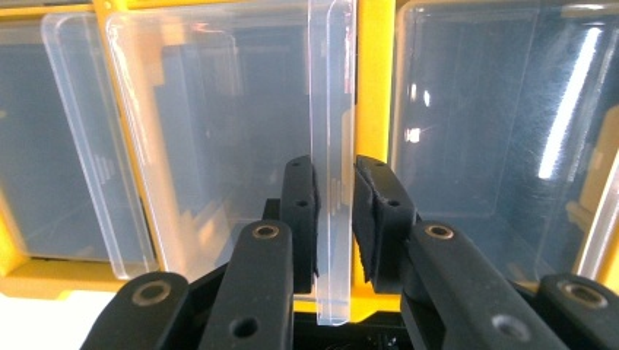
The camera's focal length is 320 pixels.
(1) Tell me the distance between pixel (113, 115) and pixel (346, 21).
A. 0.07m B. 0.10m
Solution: B.
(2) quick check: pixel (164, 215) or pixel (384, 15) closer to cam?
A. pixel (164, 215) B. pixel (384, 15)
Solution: B.
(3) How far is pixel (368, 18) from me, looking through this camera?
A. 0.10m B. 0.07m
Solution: A.
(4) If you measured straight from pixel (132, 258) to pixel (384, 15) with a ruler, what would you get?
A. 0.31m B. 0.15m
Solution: B.
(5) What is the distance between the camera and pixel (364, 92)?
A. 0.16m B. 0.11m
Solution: B.
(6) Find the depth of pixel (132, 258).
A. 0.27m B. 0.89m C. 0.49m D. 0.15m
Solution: D.
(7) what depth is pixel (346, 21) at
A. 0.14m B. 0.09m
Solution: B.
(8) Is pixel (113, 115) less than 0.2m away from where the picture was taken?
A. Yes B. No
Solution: A.
